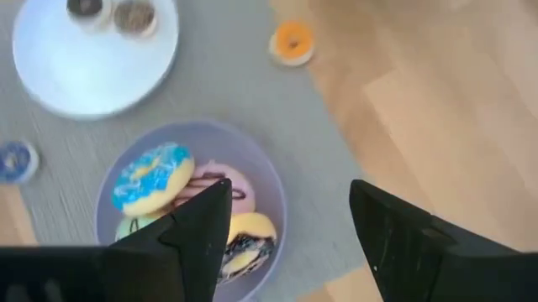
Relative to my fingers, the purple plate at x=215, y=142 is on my left.
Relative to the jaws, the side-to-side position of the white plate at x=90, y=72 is 9.1 inches to the left.
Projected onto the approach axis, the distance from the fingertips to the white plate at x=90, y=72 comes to 9.8 inches.
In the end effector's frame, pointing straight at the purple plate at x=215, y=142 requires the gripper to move down.
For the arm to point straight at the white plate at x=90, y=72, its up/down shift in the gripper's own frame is 1.2 inches up.
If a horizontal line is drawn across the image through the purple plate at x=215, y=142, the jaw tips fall below it.
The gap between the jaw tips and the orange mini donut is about 9.8 inches.
